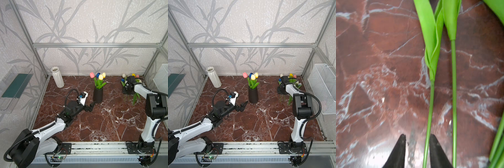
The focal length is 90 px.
the green stem @ (430,116) side relative to gripper (left/right) = right
gripper advance to level with the green stem @ (430,116) (m) = 0.037
